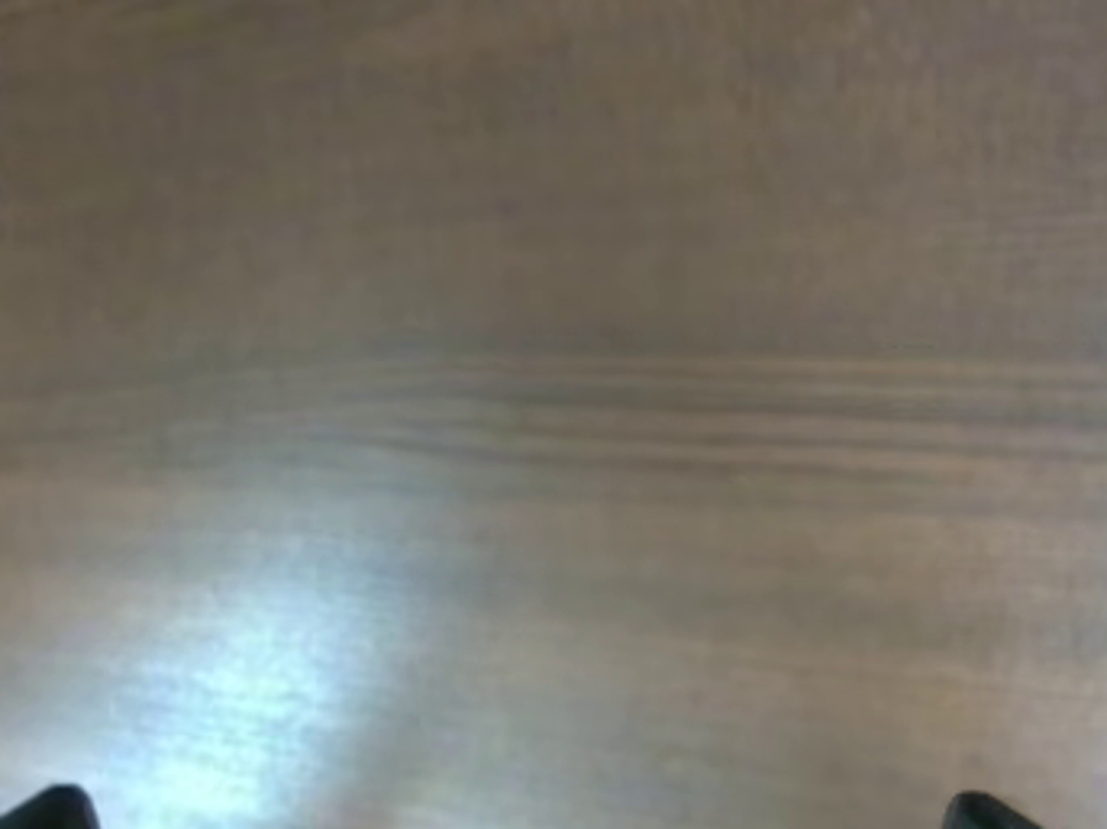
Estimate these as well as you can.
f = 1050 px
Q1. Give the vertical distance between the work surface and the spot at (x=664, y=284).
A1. 0.0cm

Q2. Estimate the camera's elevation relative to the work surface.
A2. 31.8cm

